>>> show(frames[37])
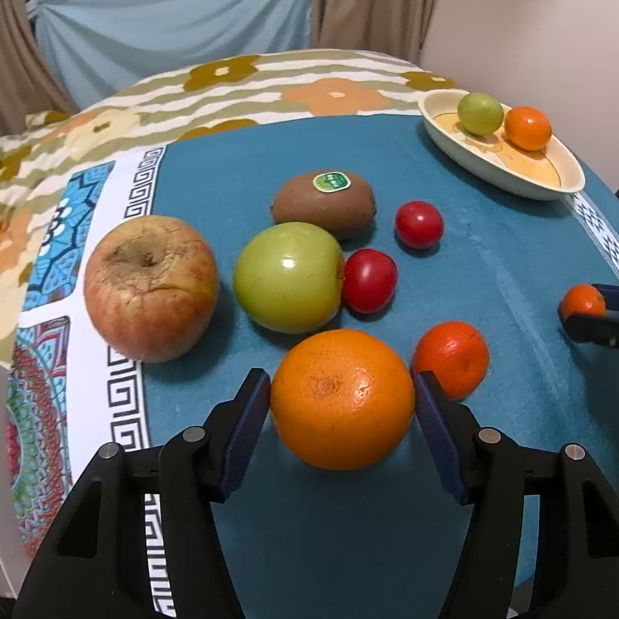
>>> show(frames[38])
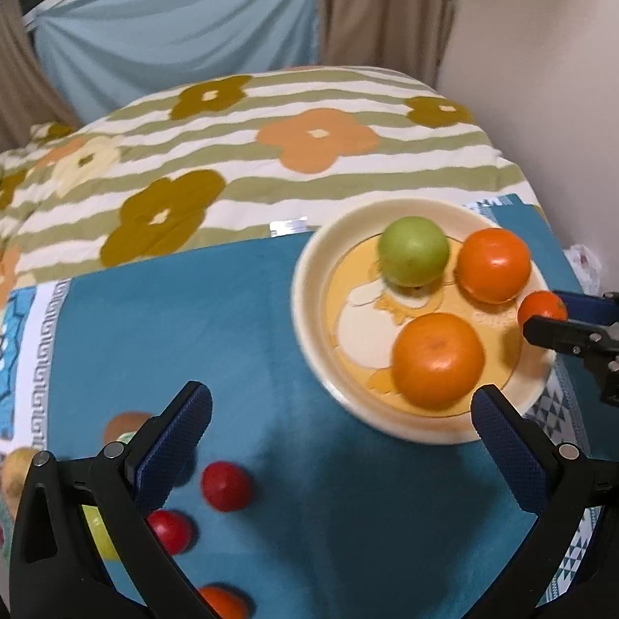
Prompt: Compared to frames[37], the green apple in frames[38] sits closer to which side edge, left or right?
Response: right

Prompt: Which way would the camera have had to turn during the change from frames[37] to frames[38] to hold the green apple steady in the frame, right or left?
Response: right

